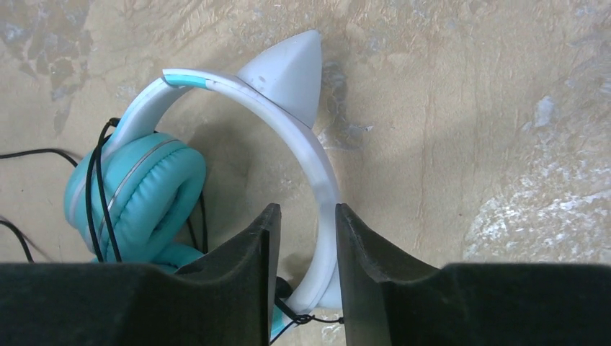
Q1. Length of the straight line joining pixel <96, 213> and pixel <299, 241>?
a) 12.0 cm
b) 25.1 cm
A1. a) 12.0 cm

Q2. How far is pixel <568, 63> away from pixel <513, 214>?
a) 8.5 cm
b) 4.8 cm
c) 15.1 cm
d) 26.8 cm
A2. a) 8.5 cm

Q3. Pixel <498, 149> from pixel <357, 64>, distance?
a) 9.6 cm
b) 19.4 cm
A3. a) 9.6 cm

